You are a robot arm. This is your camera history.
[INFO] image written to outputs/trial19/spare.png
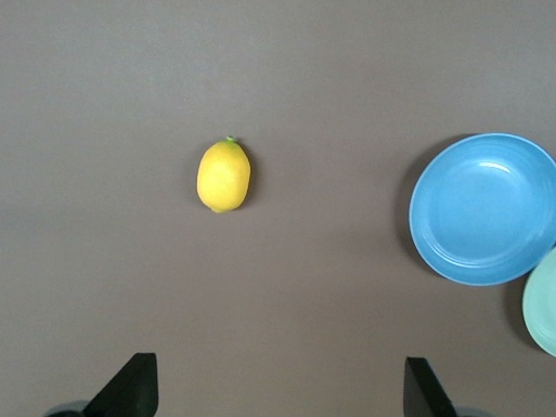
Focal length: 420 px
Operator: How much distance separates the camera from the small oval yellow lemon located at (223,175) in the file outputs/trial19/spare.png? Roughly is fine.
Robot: 49cm.
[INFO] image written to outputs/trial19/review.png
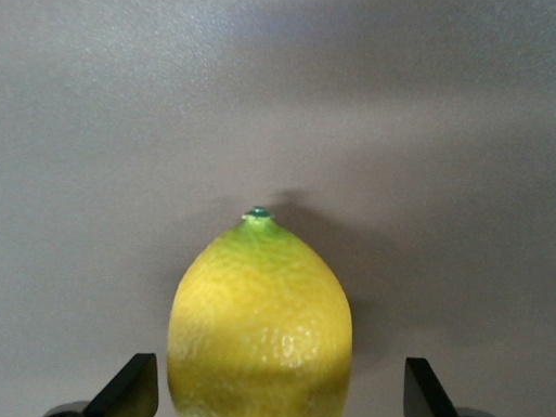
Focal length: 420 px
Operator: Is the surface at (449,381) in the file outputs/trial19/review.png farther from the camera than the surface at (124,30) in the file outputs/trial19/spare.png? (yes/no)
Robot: No.
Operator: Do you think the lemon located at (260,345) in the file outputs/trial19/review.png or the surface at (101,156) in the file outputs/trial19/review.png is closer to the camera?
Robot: The lemon located at (260,345) in the file outputs/trial19/review.png.
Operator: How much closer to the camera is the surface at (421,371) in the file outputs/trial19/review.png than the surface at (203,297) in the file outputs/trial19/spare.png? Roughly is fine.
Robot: 46cm.
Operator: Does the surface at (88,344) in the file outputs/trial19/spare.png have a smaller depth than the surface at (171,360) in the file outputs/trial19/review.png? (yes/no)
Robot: No.
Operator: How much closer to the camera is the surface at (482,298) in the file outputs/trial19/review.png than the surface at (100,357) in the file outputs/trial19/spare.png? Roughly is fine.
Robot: 47cm.
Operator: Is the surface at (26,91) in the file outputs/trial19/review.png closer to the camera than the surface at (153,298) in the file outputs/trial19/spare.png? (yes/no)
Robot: Yes.
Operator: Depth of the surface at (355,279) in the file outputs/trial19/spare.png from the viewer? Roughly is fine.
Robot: 57cm.
